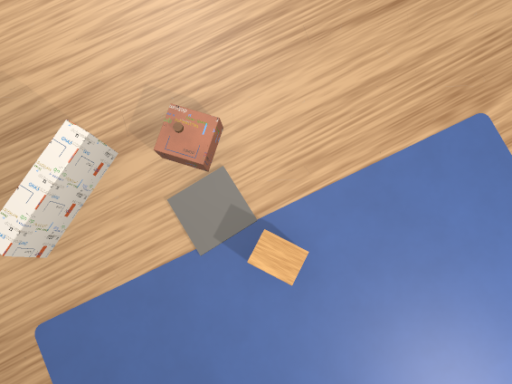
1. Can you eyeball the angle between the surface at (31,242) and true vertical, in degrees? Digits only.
0
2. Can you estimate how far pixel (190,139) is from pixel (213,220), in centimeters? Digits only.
11
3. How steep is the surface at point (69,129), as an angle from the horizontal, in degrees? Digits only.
0
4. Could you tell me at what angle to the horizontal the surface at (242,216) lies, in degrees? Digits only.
0
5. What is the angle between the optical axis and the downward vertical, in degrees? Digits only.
12
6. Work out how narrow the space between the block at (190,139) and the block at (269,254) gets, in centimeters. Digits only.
12
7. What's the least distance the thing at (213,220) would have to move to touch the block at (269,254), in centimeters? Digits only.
2
